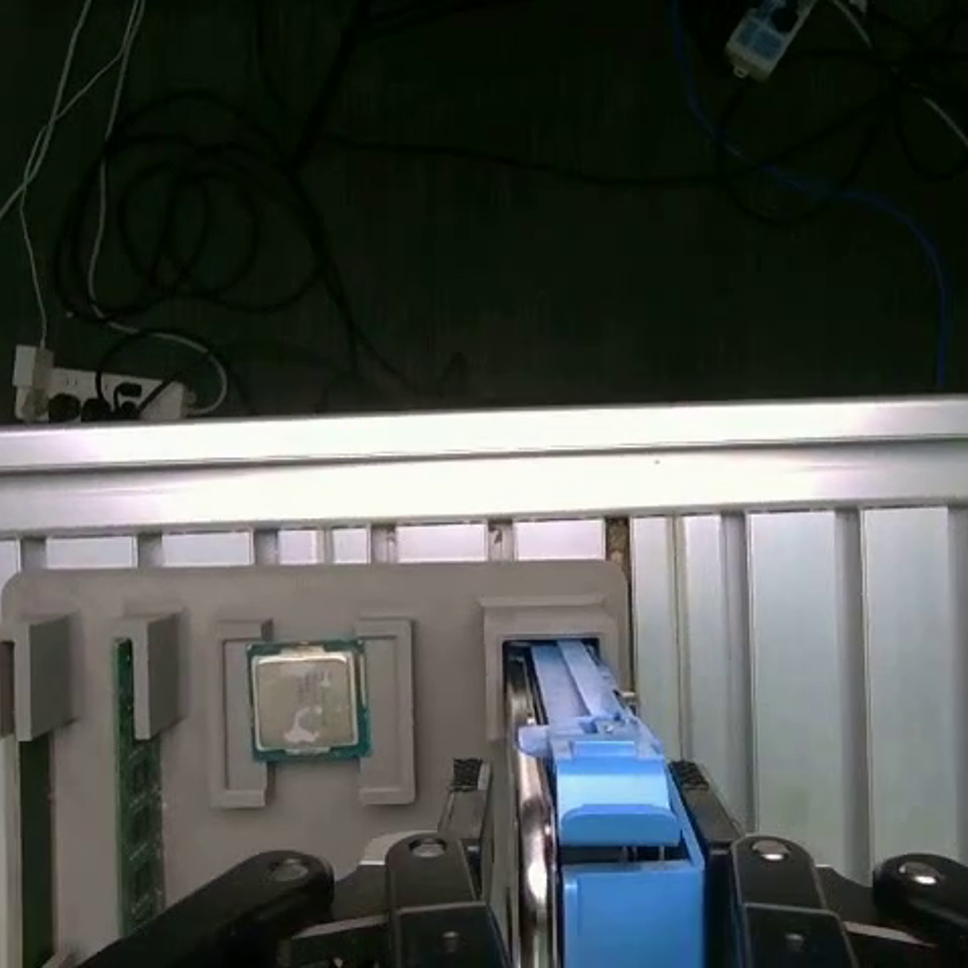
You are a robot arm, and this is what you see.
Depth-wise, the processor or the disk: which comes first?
The disk
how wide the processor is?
Roughly 0.04m
